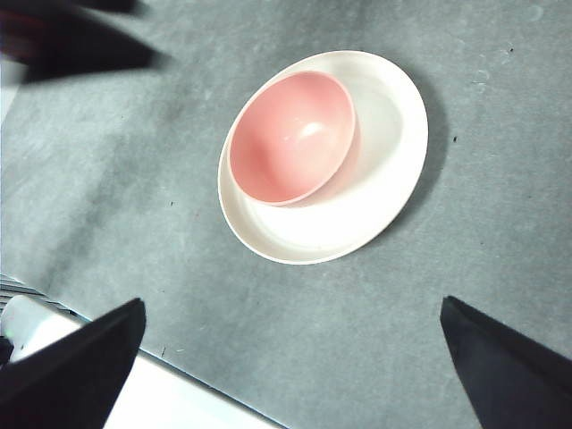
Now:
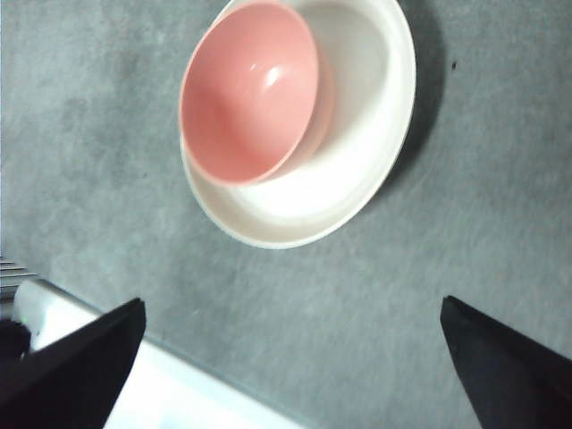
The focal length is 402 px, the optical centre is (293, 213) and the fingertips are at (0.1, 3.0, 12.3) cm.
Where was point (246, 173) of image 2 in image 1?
[278, 197]
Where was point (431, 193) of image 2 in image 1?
[432, 232]
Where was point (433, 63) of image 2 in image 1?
[438, 136]
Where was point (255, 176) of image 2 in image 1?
[287, 199]
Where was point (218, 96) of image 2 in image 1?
[261, 138]
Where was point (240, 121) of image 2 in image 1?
[275, 161]
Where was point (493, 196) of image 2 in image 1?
[483, 237]
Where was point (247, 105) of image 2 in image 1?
[283, 149]
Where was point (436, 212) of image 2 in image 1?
[436, 247]
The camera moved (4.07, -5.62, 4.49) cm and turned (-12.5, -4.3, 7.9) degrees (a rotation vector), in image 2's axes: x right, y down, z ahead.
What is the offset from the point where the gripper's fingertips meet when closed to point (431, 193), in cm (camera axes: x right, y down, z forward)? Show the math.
Match in image 1: (432, 232)
Lens distortion: small
With the camera's turn undone = (432, 232) rotated by (12.5, 4.3, -7.9) degrees = (465, 120)
Parallax in y = 120 − 193 = -73 px
Pixels from centre = 120 − 213 = -93 px
Depth = (focal length × move down − pixels from centre × move ahead) ÷ parallax = (402 × (-5.62) − (-93) × 4.49) ÷ (-73) = (-2259.24 − (-417.57)) ÷ (-73) = -1841.67 ÷ (-73) = 25.2 cm
Right of the camera = (x − centre x) × depth ÷ focal length = (431 − 293) × 25.2 ÷ 402 = 8.7 cm
Down from the camera = (y − centre y) × depth ÷ focal length = (193 − 213) × 25.2 ÷ 402 = -1.3 cm
From the fingertips = (right, down, depth) − fingertips = (8.7, -1.3, 25.2) − (0.1, 3.0, 12.3) = (8.6, -4.3, 12.9) cm
Between the fingers? no
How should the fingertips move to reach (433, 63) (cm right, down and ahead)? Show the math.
Match in image 1: (438, 136)
Lens distortion: small
With the camera's turn undone = (438, 136) rotated by (12.5, 4.3, -7.9) degrees = (466, 11)
Parallax in y = 11 − 63 = -52 px
Pixels from centre = 11 − 213 = -202 px
Depth = (focal length × move down − pixels from centre × move ahead) ÷ parallax = (402 × (-5.62) − (-202) × 4.49) ÷ (-52) = (-2259.24 − (-906.98)) ÷ (-52) = -1352.26 ÷ (-52) = 26.0 cm
Right of the camera = (x − centre x) × depth ÷ focal length = (433 − 293) × 26.0 ÷ 402 = 9.1 cm
Down from the camera = (y − centre y) × depth ÷ focal length = (63 − 213) × 26.0 ÷ 402 = -9.7 cm
From the fingertips = (right, down, depth) − fingertips = (9.1, -9.7, 26.0) − (0.1, 3.0, 12.3) = (9.0, -12.7, 13.7) cm
Between the fingers? no
